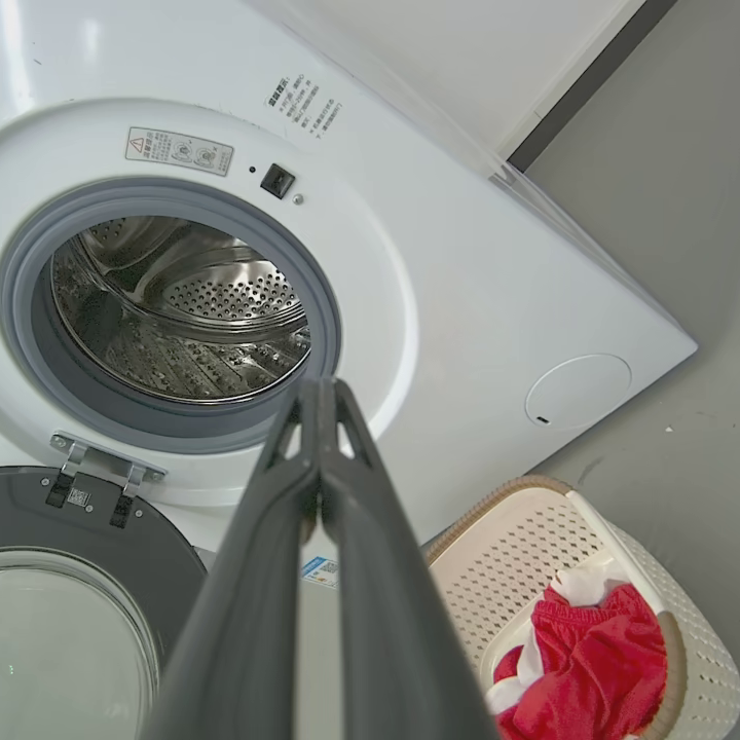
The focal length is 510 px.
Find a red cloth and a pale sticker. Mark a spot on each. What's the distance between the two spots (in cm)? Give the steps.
Red cloth: at (595, 695), depth ≈ 41.2 cm
Pale sticker: at (165, 147), depth ≈ 40.3 cm
Gap across the image ≈ 56.7 cm
Depth gap = 41.2 − 40.3 = 0.9 cm
Distance = √(gap across the image² + depth gap²) = √(56.7² + 0.9²) = 56.7 cm
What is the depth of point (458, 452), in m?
0.615
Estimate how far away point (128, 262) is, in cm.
89.5
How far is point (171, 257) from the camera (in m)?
0.871
